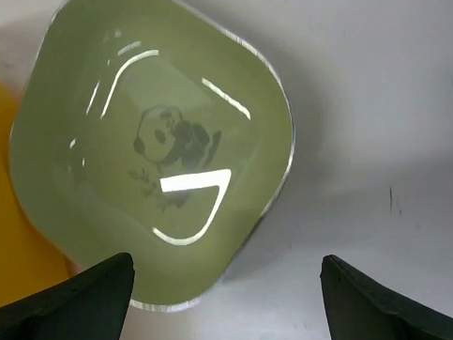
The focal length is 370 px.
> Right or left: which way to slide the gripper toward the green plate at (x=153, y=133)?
left
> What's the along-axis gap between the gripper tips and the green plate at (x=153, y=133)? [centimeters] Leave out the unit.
9.1
